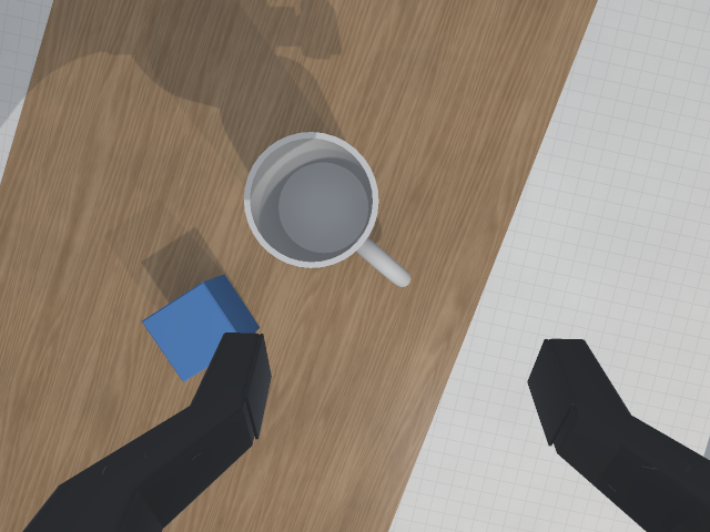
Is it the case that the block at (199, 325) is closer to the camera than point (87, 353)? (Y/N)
Y

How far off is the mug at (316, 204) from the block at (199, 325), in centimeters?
11 centimeters

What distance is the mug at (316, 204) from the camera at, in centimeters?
30 centimeters

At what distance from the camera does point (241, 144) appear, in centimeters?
30 centimeters

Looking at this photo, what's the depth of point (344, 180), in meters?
0.30 meters

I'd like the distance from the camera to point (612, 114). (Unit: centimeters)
29 centimeters

